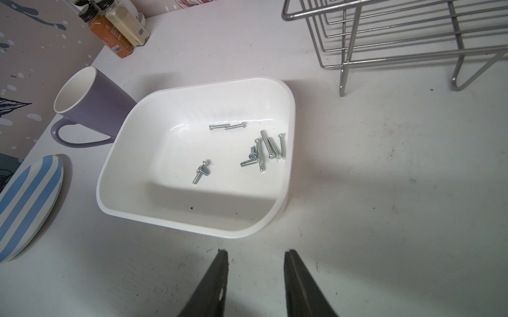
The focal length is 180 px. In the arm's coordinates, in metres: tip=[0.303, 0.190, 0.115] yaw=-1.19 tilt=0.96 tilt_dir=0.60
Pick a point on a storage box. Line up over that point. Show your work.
Storage box: at (291, 109)
Where the gripper would land: (285, 255)
Offset right in the picture ≈ 0.025 m
Offset up in the picture ≈ 0.118 m
Picture right, in the arm's axes = (cos(yaw), sin(yaw)) = (cos(-1.19), sin(-1.19)) = (0.372, -0.928)
Picture up, in the arm's axes = (-sin(yaw), cos(yaw)) = (0.928, 0.372)
Move = offset right × picture right + offset up × picture up = 0.025 × (0.372, -0.928) + 0.118 × (0.928, 0.372) = (0.119, 0.021) m
New position = tip + move = (0.303, 0.190) + (0.119, 0.021) = (0.422, 0.211) m
Length of the move = √(0.119² + 0.021²) = 0.121 m
Lined up before the move (within 0.02 m)? 0.121 ≥ 0.02, so no
